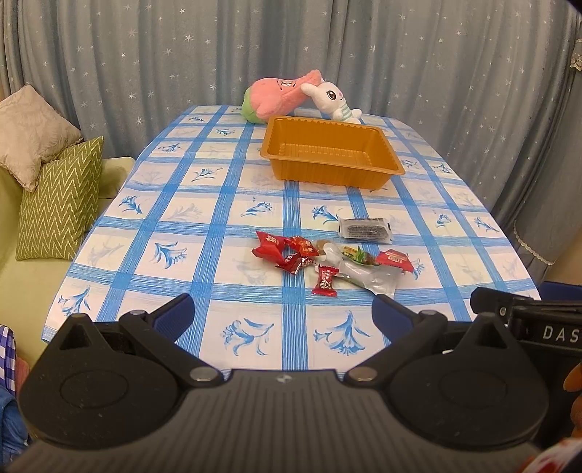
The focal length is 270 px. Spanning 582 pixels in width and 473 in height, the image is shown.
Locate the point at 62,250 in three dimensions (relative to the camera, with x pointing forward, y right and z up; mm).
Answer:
(677, -737, -69)

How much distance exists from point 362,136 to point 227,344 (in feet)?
1.792

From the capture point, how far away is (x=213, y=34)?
2.397 ft

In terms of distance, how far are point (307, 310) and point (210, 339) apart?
0.388 ft

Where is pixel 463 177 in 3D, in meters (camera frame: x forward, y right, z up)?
(1.152, 0.918, 0.272)

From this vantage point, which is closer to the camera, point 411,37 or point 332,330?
point 332,330

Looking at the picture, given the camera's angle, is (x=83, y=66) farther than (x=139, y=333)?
Yes

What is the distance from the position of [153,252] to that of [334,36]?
86.5cm

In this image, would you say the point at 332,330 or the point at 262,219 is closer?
the point at 332,330

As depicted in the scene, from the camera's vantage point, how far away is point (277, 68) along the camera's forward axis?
35.15 inches

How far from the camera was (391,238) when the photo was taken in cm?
40.0

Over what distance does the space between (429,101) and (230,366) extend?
111.6 cm

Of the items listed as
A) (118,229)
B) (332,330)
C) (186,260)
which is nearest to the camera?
(332,330)

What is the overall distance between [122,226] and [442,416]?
47.0 cm

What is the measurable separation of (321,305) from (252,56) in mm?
882

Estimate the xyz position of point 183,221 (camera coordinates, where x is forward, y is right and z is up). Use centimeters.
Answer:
(41.7, -16.2, 1.4)

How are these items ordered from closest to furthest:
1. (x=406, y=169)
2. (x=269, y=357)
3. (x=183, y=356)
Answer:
1. (x=183, y=356)
2. (x=269, y=357)
3. (x=406, y=169)

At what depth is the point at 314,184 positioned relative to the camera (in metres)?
0.516

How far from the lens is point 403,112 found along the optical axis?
0.945 meters

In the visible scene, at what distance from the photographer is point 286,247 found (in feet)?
1.272

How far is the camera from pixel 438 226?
1.467 ft

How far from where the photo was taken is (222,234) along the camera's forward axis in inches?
15.78

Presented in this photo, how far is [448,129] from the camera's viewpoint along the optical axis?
97.4cm
